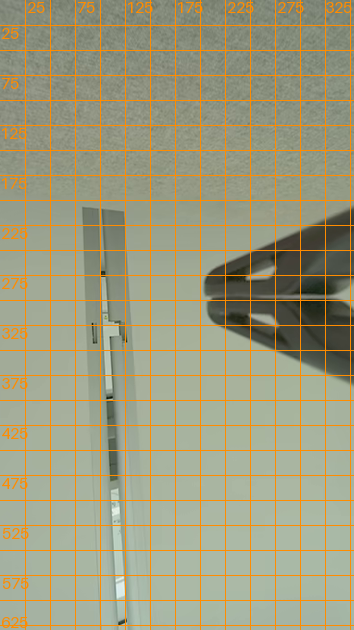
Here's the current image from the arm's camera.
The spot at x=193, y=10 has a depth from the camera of 173 mm.
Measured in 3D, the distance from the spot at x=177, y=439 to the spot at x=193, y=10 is 754 mm.
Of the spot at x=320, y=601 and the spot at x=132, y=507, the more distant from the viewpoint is the spot at x=320, y=601.
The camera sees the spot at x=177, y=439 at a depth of 840 mm.
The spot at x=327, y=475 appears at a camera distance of 1033 mm.
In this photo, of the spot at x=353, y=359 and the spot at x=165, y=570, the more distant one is the spot at x=165, y=570.
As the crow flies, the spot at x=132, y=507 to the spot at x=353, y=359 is 796 mm.
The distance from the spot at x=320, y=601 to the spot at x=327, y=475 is 280 mm.
